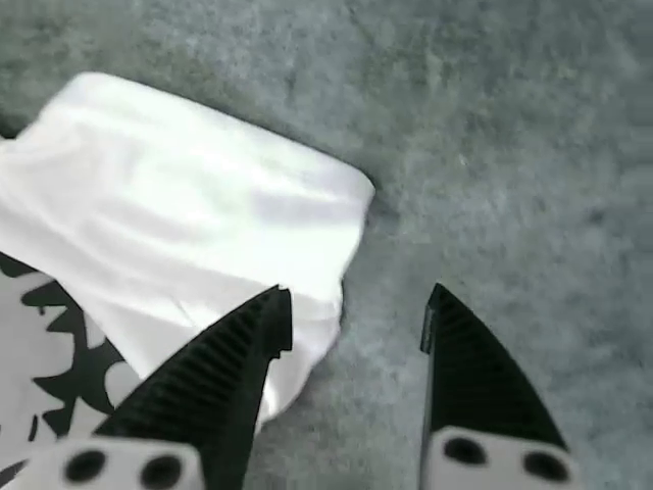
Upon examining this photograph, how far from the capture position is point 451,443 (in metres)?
0.077

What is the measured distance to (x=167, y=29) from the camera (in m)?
0.152

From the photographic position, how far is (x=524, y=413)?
3.34 inches

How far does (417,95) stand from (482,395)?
0.323 feet

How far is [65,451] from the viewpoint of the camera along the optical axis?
75 mm

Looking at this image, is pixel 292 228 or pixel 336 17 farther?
pixel 292 228

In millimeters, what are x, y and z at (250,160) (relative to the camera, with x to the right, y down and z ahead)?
(-25, -28, 166)

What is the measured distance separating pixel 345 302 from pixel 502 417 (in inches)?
4.19

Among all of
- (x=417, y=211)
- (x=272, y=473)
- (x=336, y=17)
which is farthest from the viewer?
(x=272, y=473)

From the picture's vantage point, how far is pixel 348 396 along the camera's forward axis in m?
0.207

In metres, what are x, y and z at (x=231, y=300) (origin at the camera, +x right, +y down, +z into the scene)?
(-0.037, 0.025, 0.190)

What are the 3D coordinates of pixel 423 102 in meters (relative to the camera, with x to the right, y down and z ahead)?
(0.034, -0.044, 0.152)

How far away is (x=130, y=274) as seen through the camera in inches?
7.51

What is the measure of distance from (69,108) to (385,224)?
0.391 feet

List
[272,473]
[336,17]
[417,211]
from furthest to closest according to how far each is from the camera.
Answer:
[272,473], [417,211], [336,17]

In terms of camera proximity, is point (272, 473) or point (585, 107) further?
point (272, 473)

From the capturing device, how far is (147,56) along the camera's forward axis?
0.156m

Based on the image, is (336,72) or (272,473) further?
(272,473)

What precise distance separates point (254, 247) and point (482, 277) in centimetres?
8.7

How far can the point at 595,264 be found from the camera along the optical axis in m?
0.170

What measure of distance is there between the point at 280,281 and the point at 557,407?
13.0cm

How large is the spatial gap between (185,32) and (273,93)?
0.112 ft

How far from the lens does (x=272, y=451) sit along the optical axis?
225 mm
